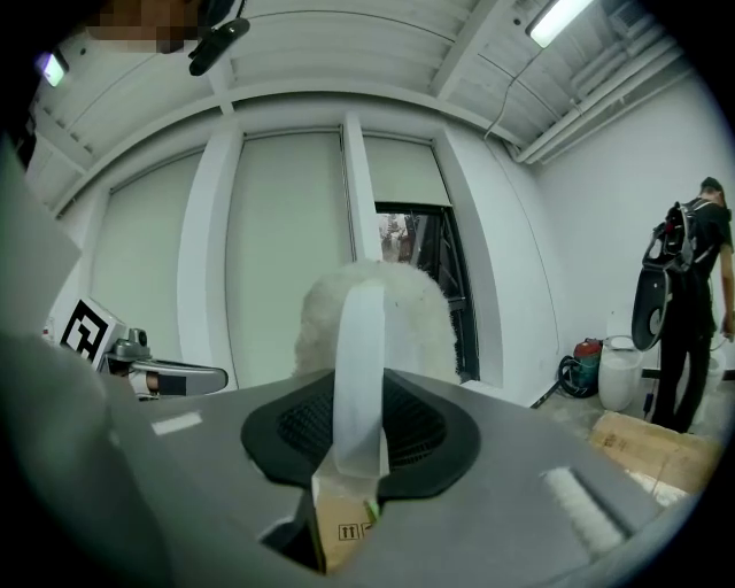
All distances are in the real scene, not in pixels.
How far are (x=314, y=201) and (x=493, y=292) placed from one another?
4.312 feet

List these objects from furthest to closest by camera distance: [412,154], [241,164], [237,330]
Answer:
[412,154]
[241,164]
[237,330]

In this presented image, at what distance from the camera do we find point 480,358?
1128 millimetres

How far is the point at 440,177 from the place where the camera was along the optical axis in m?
1.267

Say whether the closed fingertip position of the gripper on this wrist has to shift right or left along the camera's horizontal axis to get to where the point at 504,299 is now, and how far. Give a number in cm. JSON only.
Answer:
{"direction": "right", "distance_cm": 93.2}

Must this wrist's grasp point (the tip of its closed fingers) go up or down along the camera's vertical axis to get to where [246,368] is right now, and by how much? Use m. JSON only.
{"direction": "down", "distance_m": 0.398}

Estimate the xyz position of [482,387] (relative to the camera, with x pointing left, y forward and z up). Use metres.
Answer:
(-0.847, 1.030, -0.717)

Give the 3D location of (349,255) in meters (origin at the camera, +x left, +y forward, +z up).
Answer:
(0.105, 1.016, 0.205)

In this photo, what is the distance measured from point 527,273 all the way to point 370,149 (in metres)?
1.592

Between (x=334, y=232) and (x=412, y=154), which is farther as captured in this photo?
(x=412, y=154)

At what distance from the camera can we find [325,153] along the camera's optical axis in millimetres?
1075

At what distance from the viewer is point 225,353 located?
77.7 cm

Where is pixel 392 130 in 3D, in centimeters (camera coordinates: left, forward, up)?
(-21.7, 118.1, 138.7)

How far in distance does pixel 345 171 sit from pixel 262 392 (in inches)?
52.54

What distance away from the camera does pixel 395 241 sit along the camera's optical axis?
1270 mm

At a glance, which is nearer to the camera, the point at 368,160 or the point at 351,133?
the point at 351,133

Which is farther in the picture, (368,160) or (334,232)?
(368,160)

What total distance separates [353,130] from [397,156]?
445mm

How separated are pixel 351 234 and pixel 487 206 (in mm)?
1029

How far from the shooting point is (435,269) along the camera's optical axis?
1409 mm

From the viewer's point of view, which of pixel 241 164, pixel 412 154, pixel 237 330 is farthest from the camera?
pixel 412 154

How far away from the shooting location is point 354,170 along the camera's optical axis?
2.908ft

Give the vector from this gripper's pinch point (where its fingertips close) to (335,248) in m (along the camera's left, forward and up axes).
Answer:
(0.179, 0.899, 0.298)

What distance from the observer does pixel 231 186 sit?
90.0cm

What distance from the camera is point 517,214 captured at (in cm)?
114.1

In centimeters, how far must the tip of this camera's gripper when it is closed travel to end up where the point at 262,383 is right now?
105.6

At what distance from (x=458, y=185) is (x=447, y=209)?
212 millimetres
